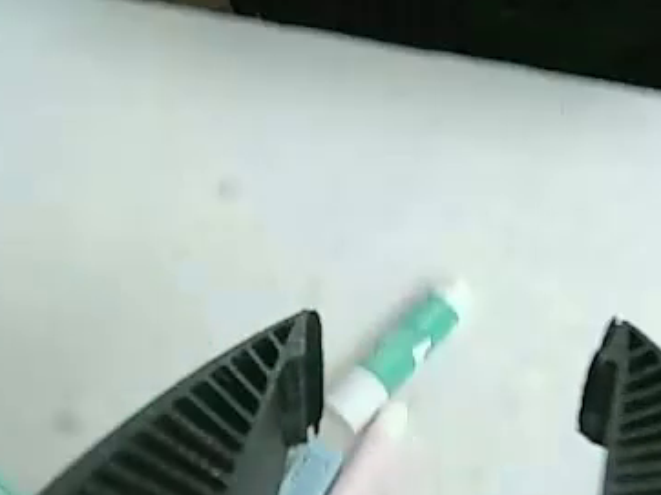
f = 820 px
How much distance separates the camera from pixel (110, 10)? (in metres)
Close to 0.511 m.
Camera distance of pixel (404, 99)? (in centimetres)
Approximately 46.1 cm.
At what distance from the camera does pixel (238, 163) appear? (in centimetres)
The camera is 43.7 cm from pixel (238, 163).
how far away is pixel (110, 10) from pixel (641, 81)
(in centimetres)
I'd say 38.9 cm.
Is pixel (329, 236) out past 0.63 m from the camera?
Nope
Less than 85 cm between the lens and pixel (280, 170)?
Yep
